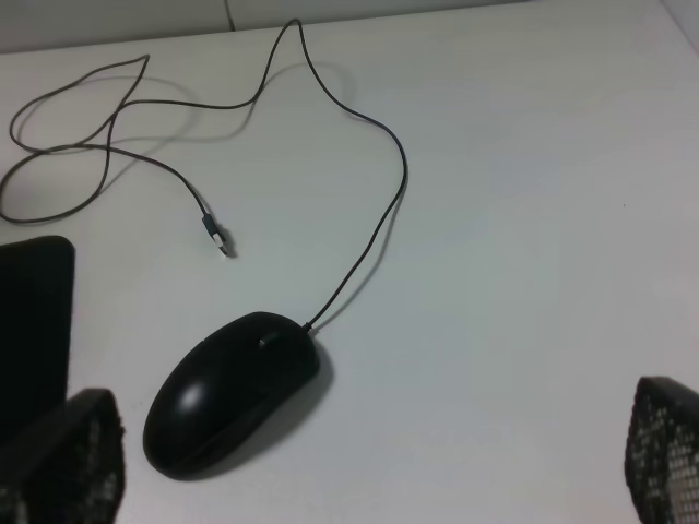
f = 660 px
Input: Is the black mouse too wide to be grasped by fingers that can open only to 3 cm? Return a boolean.
Output: true
Input: Should the small plug be moved right or left so that it lands in the horizontal middle of the photo?
Output: right
Input: To be placed on the black mouse, does the small plug have to go down or up in the frame?
Output: down
